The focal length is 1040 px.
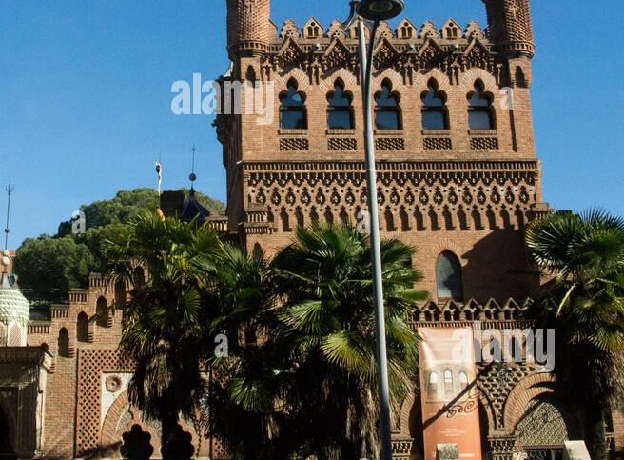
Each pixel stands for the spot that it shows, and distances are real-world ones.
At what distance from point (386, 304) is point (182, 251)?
15.0 feet

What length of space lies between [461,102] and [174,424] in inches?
739

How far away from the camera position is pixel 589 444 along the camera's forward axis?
79.6ft

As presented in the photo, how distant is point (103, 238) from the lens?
2397cm

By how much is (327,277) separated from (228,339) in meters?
2.54

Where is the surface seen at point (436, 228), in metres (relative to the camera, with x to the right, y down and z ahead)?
(4.21, -0.09, 35.96)

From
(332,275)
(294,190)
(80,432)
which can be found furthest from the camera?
(294,190)

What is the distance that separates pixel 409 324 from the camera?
25.8 meters

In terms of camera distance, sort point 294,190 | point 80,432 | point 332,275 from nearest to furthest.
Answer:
1. point 332,275
2. point 80,432
3. point 294,190

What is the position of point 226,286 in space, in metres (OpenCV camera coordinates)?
(-1.85, 1.21, 22.54)

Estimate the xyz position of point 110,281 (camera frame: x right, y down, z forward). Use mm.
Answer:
(-5884, 1512, 30147)

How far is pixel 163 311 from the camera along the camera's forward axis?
2186 centimetres

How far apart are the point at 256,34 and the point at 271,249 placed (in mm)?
7849

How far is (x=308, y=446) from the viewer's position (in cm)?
2205

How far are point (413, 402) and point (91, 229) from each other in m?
49.5

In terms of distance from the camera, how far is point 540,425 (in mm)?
31156

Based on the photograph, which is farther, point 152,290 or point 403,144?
point 403,144

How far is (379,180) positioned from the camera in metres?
36.0

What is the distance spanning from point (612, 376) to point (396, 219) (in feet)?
44.1

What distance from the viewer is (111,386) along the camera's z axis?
30215 mm

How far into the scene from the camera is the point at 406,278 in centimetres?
2224

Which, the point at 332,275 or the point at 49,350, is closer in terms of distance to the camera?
the point at 332,275

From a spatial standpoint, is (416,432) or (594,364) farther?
(416,432)
